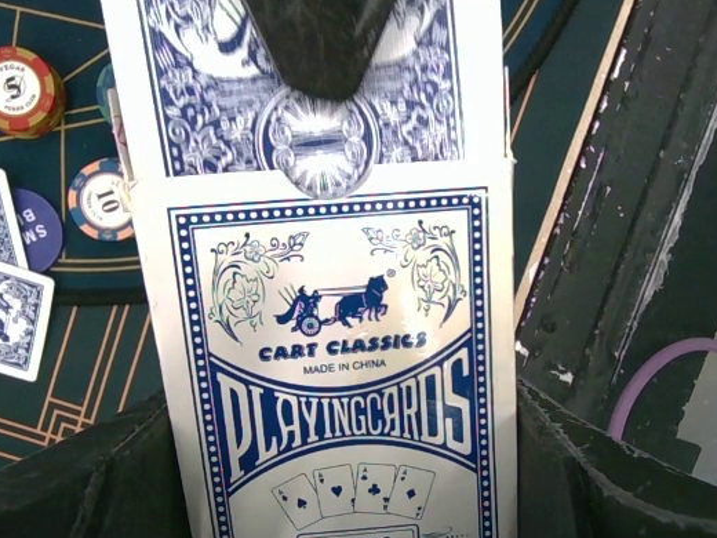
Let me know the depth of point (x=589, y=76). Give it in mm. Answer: It's roughly 324 mm from the lens.
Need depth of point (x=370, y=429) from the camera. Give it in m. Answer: It's 0.107 m away.
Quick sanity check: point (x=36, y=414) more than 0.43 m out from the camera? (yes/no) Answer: no
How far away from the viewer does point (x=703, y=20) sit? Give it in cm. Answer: Point (x=703, y=20) sits about 32.0 cm away.
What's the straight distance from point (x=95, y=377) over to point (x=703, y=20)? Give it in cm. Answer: My estimate is 39.3 cm.
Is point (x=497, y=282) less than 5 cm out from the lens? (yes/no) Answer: no
